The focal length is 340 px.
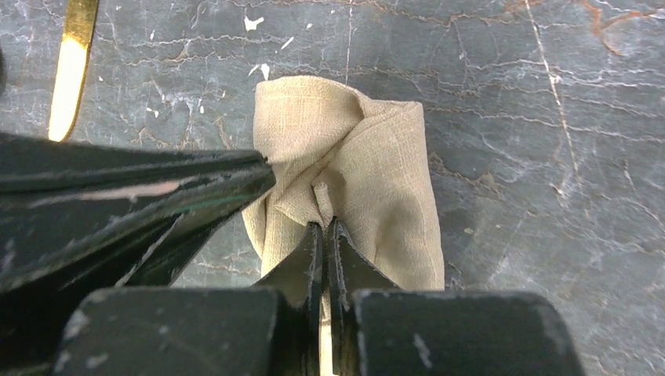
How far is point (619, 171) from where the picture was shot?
0.128 metres

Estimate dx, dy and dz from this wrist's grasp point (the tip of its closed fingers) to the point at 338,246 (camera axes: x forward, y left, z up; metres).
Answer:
(-0.040, -0.004, -0.002)

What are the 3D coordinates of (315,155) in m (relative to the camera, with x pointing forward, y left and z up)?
(0.137, 0.006, 0.014)

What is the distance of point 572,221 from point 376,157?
82 millimetres

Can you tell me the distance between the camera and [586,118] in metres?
0.130

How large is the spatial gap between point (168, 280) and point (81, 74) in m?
0.170

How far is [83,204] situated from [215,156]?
0.134 ft

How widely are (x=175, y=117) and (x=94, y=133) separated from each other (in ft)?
0.206

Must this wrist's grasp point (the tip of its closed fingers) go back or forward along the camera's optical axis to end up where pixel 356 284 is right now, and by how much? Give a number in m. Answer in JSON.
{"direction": "back", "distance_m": 0.069}

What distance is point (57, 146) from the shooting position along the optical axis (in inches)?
3.08

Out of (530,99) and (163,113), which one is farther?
(163,113)

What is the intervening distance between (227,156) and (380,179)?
0.060m

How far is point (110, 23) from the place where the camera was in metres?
0.197

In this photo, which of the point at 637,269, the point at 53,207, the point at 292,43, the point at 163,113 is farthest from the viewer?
the point at 163,113

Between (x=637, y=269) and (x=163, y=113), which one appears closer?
(x=637, y=269)

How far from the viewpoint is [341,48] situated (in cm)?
15.7

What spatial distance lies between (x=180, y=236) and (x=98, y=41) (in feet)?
0.547

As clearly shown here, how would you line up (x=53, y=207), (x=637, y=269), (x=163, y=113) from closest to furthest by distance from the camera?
1. (x=53, y=207)
2. (x=637, y=269)
3. (x=163, y=113)

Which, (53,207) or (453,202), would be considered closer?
(53,207)

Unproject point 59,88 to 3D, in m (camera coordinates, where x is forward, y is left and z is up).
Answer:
(0.214, 0.172, 0.064)

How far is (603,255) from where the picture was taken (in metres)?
0.132

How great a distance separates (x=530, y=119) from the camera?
13.6cm

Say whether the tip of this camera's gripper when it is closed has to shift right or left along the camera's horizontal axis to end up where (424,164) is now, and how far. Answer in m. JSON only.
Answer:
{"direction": "right", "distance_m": 0.039}

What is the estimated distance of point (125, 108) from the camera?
19.9 cm

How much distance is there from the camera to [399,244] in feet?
0.448

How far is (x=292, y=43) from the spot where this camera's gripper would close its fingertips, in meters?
0.090

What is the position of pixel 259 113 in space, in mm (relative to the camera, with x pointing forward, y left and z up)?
(148, 31, 33)
